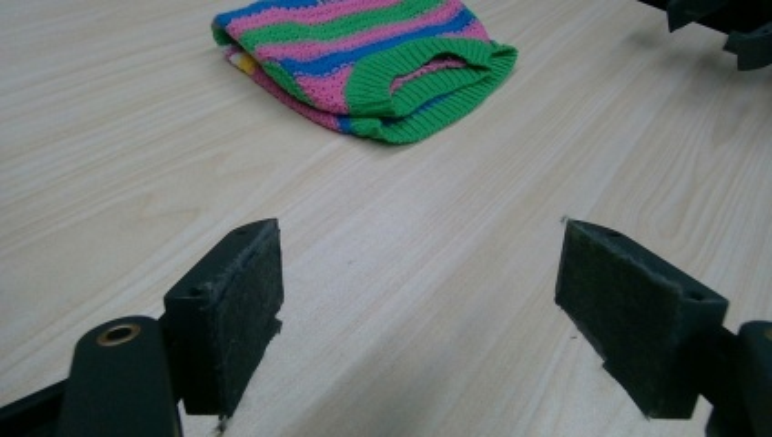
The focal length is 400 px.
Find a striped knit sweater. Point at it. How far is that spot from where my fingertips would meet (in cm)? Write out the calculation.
Where the fingertips would meet: at (421, 241), depth: about 11.2 cm
Striped knit sweater: at (385, 68), depth: about 23.3 cm
Ahead = object depth - fingertip depth = 23.3 - 11.2 = 12.1 cm
Right of the fingertips: about -1.0 cm
Down from the fingertips: about -9.5 cm
Straight-line distance = sqrt(ahead^2 + right^2 + down^2) = sqrt(12.1^2 + (-1.0)^2 + (-9.5)^2) = 15.4 cm
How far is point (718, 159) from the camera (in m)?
0.240
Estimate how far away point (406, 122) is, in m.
0.221
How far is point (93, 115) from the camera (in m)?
0.204
